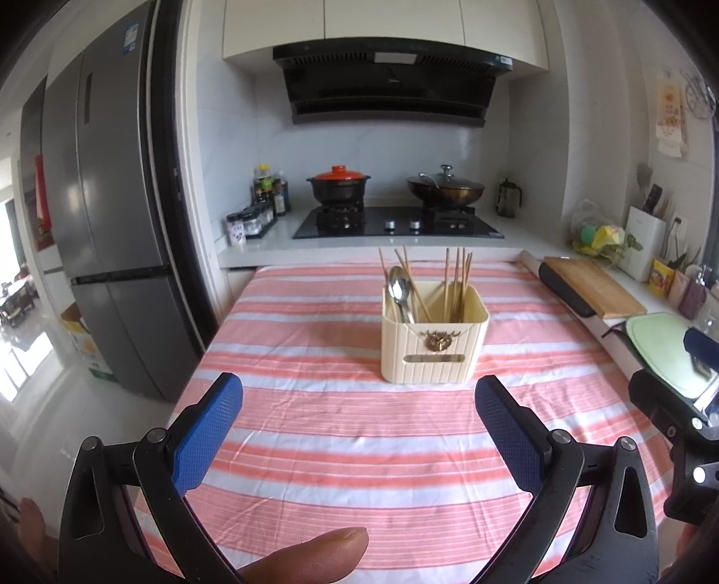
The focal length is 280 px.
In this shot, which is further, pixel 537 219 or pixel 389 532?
pixel 537 219

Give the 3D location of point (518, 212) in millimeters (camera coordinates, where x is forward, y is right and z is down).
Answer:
(1116, 768, -405)

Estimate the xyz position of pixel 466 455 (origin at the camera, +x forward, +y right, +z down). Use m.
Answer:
(0.306, 0.145, 0.211)

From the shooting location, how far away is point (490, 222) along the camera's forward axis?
1060 mm

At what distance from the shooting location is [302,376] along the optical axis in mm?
448

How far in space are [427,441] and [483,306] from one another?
21.7 centimetres

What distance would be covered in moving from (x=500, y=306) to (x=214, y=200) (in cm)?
89.0

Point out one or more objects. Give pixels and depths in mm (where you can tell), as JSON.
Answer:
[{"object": "fridge", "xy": [107, 215]}, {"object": "red-lidded pot", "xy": [337, 184], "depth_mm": 928}, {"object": "cream utensil holder", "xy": [433, 346], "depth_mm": 381}, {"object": "wok", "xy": [446, 189], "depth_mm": 875}, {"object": "stove", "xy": [398, 222]}, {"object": "striped tablecloth", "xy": [341, 431], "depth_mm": 355}]

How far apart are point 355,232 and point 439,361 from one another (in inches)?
24.71

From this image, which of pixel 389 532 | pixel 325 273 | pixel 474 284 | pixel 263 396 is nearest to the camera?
pixel 389 532

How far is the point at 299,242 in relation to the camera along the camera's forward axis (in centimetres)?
85.7

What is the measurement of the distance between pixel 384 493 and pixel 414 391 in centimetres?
17.5

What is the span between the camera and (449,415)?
0.37m

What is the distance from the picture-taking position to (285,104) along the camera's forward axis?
103.7 centimetres

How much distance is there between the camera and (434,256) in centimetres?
81.3

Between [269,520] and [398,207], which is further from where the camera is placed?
[398,207]

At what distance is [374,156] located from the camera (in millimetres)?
1173

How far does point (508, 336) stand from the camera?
50.3cm
